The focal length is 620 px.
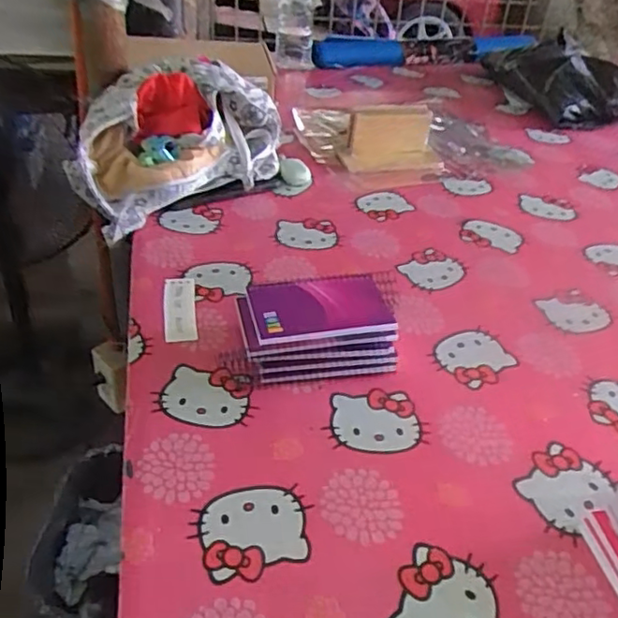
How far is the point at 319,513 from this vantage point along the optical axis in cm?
47.5

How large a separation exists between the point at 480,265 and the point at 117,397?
745mm

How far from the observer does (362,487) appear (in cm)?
49.6

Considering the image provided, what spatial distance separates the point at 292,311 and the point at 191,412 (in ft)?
0.423

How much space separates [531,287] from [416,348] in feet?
0.662

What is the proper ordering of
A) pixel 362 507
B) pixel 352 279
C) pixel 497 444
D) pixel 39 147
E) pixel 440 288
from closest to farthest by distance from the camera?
pixel 362 507
pixel 497 444
pixel 352 279
pixel 440 288
pixel 39 147

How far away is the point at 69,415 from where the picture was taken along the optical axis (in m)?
1.625

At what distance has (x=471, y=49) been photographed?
145.0cm

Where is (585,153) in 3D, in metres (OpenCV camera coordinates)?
(0.477, -0.269, 1.067)

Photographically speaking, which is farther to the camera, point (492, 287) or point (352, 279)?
point (492, 287)

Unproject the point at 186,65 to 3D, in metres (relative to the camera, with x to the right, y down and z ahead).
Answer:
(-0.170, -0.339, 0.861)

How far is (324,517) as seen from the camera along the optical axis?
0.473 m

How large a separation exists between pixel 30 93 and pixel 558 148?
1227 mm

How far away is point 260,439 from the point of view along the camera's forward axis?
52.7 cm

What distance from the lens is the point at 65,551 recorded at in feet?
3.412

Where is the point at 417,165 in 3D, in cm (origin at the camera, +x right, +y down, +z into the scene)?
(16.9, -22.4, 96.5)

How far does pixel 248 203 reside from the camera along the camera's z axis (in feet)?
2.782

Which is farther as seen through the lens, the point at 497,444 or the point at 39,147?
the point at 39,147

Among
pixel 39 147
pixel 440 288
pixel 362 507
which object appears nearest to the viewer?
pixel 362 507

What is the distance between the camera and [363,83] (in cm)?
130.2

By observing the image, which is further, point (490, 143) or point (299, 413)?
point (490, 143)

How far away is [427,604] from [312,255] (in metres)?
0.437

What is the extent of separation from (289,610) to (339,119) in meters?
0.911
